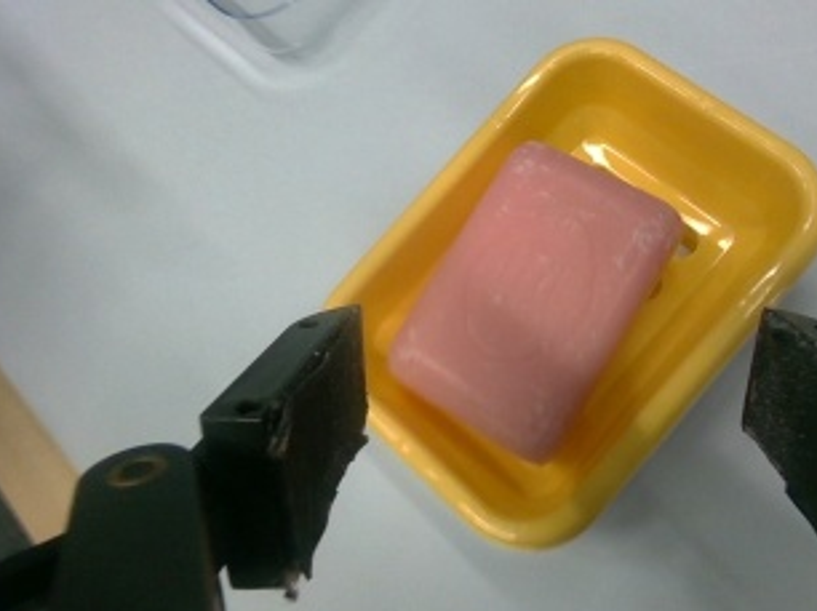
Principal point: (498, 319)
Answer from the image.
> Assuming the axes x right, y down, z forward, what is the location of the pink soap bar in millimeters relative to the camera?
13, -12, 148
